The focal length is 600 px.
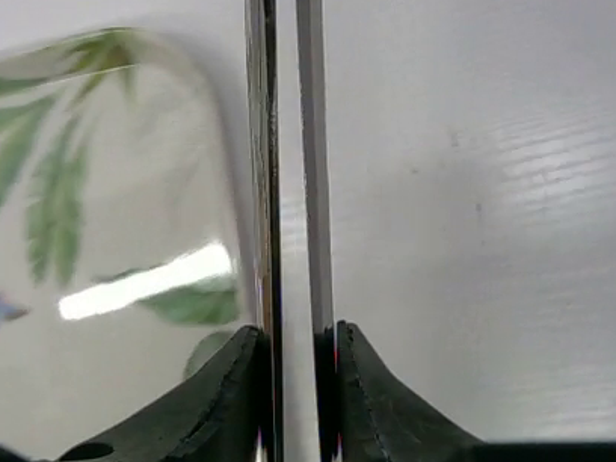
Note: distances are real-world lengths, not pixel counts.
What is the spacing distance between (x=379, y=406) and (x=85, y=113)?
217 millimetres

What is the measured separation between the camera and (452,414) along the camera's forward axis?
0.232 metres

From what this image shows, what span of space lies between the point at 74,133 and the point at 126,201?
38mm

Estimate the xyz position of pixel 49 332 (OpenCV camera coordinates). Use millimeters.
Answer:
(-118, 47, 272)

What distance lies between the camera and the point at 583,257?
0.217 m

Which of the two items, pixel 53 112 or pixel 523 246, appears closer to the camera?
pixel 523 246

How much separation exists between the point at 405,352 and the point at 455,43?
4.73 inches

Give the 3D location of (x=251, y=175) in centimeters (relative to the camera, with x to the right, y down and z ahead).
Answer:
(-2.3, -2.2, 24.5)

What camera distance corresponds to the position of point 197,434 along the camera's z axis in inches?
3.21

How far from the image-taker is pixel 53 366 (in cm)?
27.3

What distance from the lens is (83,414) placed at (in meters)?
0.270

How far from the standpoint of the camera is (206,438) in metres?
0.081

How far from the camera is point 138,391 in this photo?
26.2 centimetres

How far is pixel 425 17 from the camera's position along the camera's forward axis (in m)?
0.227

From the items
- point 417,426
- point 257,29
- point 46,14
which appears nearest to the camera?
point 417,426

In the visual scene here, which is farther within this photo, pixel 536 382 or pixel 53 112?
pixel 53 112

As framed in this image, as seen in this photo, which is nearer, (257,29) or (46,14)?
(257,29)

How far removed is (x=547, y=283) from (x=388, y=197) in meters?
0.068

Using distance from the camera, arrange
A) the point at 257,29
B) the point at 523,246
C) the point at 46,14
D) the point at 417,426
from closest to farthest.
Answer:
1. the point at 417,426
2. the point at 523,246
3. the point at 257,29
4. the point at 46,14

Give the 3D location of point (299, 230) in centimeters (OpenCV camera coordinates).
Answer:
(-0.3, 0.0, 24.2)

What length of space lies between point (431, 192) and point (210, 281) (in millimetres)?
98

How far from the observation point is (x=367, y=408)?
0.090m

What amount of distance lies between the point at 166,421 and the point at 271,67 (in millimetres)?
181
